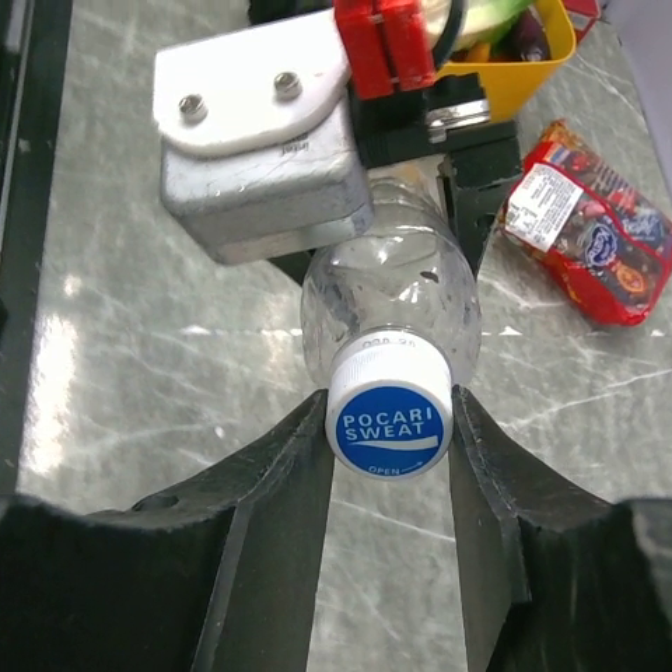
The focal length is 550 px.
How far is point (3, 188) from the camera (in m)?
0.444
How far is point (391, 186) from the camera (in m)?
0.174
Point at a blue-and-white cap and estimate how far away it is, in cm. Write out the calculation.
Pixel: (388, 426)
Endpoints: (389, 331), (389, 479)
Size in pixels = 479 − 331 = 148 px
Physical size ≈ 3.6 cm
Distance = focal length × physical size / size in pixels = 550 × 3.6 / 148 = 13.4 cm
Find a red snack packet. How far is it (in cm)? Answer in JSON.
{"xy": [602, 241], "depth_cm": 57.7}
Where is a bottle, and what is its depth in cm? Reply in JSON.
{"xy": [391, 308], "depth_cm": 15.2}
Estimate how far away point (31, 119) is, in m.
0.473
